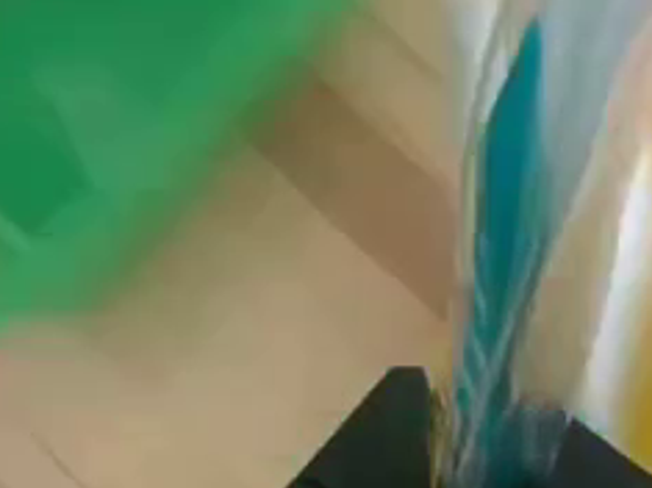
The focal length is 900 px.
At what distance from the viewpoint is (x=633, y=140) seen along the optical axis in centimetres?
24.3

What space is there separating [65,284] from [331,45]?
0.105 metres

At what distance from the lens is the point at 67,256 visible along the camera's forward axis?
0.196 meters

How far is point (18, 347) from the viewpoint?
25.3 centimetres

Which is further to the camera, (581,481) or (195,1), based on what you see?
(195,1)

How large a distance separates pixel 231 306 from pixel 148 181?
0.053 meters

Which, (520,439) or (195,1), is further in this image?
(195,1)

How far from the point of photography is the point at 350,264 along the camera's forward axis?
245 millimetres

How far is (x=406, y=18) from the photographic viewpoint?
0.861ft

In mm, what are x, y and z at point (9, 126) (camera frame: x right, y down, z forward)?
(-92, -34, 268)

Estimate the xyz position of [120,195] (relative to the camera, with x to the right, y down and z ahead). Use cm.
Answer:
(-4.4, -1.1, 20.0)

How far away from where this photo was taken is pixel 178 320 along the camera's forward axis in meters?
0.248

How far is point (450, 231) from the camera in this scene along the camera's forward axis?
0.244 meters

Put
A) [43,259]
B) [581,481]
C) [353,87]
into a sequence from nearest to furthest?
[581,481] → [43,259] → [353,87]

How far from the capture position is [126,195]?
0.659 feet

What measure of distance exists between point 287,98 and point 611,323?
0.360 ft

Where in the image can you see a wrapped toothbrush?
(567, 76)

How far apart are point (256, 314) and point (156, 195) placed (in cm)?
4.5
